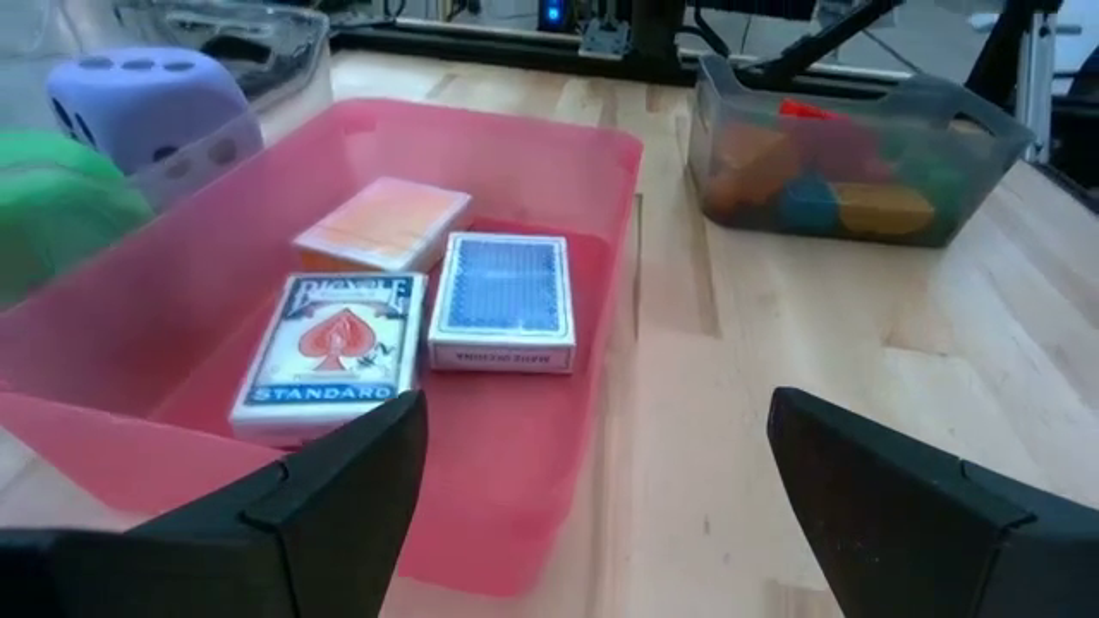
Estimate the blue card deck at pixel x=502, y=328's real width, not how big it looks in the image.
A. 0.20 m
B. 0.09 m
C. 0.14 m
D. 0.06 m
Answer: D.
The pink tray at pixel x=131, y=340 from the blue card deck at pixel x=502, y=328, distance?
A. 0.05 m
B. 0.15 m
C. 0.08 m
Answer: B.
